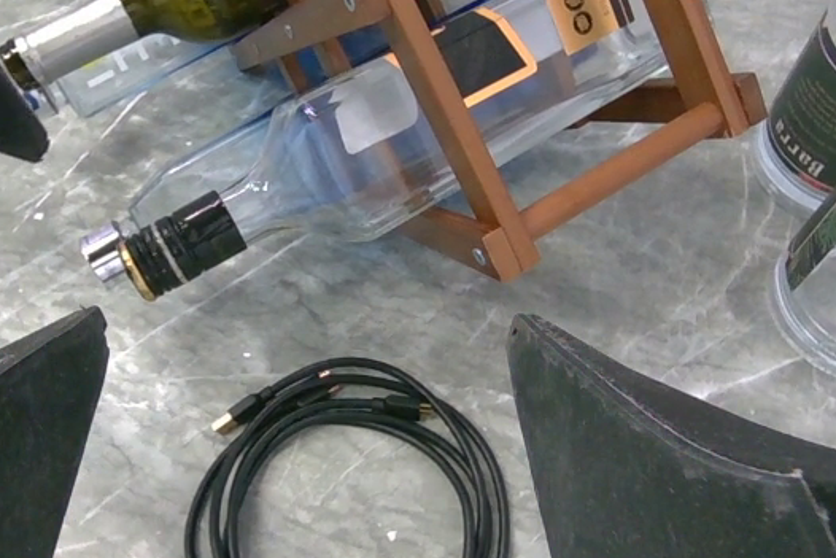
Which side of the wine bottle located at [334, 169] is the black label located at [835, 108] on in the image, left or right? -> Right
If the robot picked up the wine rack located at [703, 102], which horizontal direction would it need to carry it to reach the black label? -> Right
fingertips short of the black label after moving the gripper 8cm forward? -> Yes
